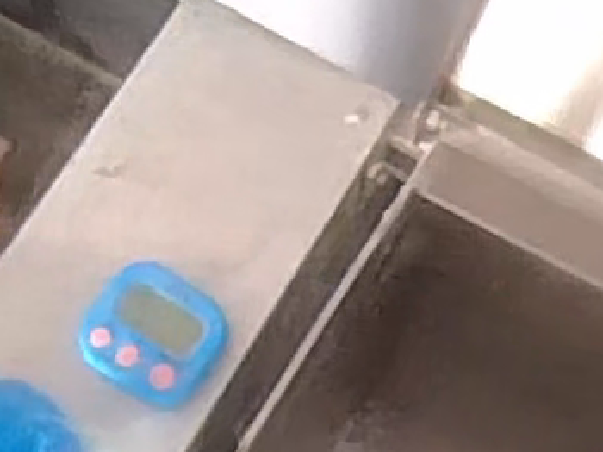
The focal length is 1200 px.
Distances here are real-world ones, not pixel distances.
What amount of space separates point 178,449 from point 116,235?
141 mm

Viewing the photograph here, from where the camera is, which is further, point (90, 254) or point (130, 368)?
point (90, 254)

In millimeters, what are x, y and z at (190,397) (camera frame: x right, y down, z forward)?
(-57, 88, 613)

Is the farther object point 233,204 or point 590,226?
point 233,204

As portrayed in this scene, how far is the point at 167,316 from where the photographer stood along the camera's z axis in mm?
610

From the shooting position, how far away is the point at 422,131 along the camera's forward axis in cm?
65.4

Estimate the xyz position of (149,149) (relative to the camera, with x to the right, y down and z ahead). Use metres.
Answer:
(-0.089, -0.045, 0.704)

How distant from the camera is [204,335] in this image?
0.614 m

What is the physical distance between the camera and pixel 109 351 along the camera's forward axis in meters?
0.611

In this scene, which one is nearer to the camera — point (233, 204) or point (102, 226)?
point (102, 226)

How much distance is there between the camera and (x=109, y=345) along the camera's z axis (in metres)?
0.611

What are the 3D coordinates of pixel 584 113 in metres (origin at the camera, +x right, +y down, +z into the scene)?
(0.285, -0.113, 1.198)

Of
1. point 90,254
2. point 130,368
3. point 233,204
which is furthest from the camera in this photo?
point 233,204

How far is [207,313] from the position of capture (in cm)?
62.4

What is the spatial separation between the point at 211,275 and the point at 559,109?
0.567m

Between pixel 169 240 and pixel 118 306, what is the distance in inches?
4.30

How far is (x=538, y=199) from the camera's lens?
654 mm

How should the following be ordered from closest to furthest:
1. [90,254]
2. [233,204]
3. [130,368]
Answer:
[130,368]
[90,254]
[233,204]

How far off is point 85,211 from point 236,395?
0.141 meters

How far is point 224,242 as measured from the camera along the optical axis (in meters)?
0.748

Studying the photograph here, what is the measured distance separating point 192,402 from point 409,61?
1.707 feet

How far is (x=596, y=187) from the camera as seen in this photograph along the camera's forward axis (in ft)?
2.134

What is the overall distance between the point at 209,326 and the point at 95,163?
0.414ft
